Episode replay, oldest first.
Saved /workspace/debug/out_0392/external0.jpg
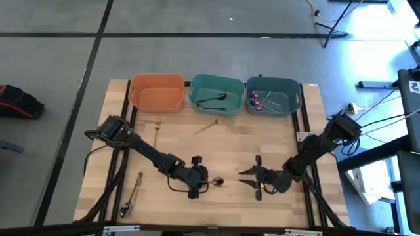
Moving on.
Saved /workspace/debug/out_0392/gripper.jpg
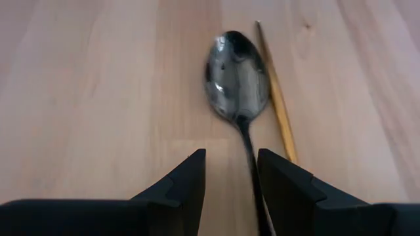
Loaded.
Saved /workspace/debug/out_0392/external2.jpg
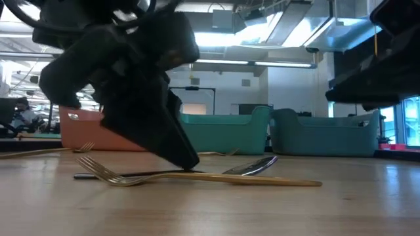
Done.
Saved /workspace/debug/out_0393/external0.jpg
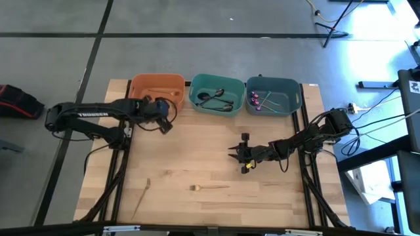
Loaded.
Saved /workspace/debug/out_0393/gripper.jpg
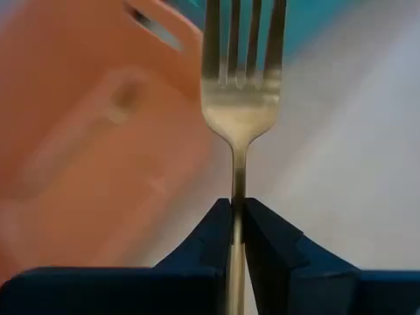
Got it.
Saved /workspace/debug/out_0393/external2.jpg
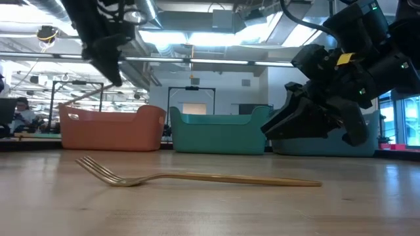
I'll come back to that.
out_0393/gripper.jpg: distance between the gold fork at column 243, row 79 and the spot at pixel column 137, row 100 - 0.206 metres.
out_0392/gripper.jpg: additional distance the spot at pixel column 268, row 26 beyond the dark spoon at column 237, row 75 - 0.028 metres.
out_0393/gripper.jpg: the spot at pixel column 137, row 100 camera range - 0.287 metres.
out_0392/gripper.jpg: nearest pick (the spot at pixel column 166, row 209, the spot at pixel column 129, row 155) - The spot at pixel column 166, row 209.
